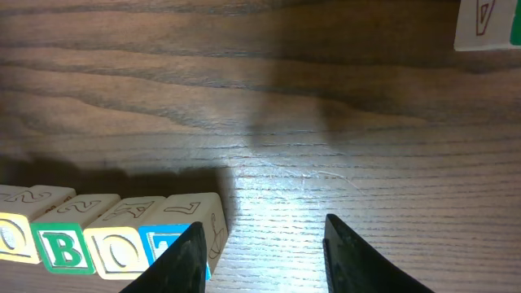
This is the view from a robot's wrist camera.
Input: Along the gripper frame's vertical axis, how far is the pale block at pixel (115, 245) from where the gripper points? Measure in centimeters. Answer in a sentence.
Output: The TCP, moving up or down in the tool frame to center on the pale block at pixel (115, 245), needs to go 2.3 centimeters down.
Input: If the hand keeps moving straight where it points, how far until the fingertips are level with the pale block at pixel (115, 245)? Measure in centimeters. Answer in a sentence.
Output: Only counting the approach direction, the pale block at pixel (115, 245) is forward of the fingertip plane by 2.0 centimeters.
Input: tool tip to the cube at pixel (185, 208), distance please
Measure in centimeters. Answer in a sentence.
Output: The distance from the fingertips to the cube at pixel (185, 208) is 4.6 centimeters.
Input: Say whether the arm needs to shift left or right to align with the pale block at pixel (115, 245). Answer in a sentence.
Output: Relative to the gripper, the pale block at pixel (115, 245) is on the left.
